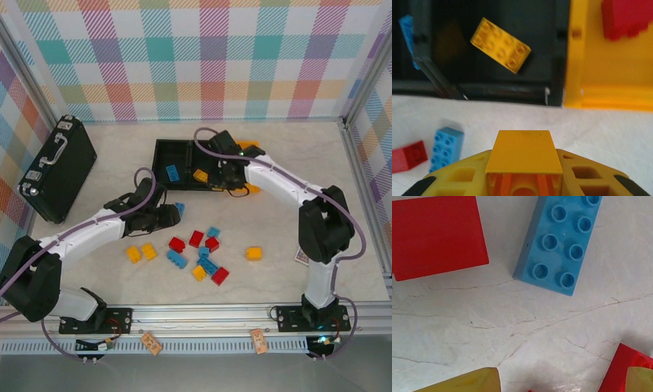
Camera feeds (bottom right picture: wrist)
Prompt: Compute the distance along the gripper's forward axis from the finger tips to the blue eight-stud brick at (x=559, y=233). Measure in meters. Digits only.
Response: 0.075

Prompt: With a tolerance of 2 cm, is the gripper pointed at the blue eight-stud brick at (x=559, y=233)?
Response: nope

